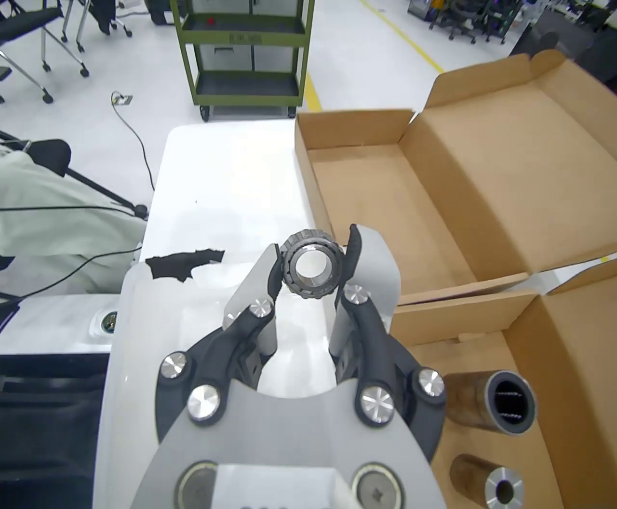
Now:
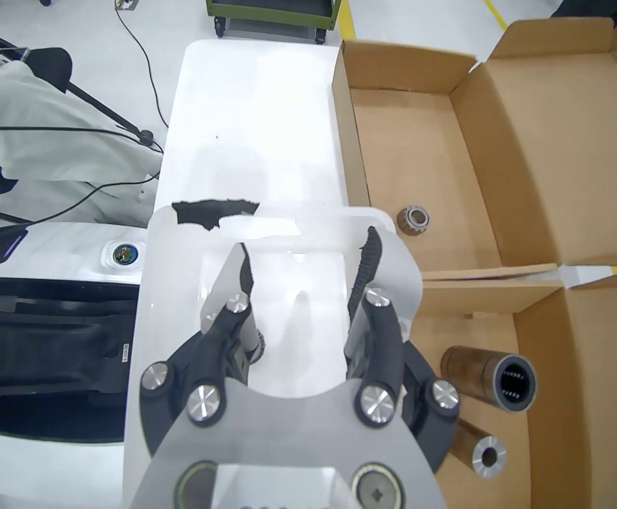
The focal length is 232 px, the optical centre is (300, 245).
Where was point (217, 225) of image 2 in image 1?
[189, 276]
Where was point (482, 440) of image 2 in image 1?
[493, 473]
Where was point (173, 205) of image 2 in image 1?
[147, 261]
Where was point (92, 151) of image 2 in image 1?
[86, 226]
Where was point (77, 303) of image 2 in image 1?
[65, 380]
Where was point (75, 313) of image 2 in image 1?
[62, 390]
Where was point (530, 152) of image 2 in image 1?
[476, 177]
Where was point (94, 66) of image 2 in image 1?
[93, 153]
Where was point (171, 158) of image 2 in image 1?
[154, 224]
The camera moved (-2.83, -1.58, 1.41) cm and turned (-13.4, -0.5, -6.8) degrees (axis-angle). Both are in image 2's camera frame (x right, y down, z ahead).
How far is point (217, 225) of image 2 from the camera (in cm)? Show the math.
Match in image 1: (189, 276)
Lens distortion: small
Without the rotation = (189, 276) rotated by (13.4, 0.5, 6.8) degrees = (192, 208)
Disparity in x = 192 - 217 = -25 px
Pixels from centre = 192 - 300 = -108 px
Depth = (focal length * move right - pixels from centre * move ahead) / disparity = (232 * (-2.83) - (-108) * 1.41) / (-25) = (-656.56 - (-152.28)) / (-25) = -504.28 / (-25) = 20.2 cm
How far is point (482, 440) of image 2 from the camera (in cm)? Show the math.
Match in image 1: (493, 473)
Lens distortion: too large to triangulate
Depth by eye: about 18.8 cm
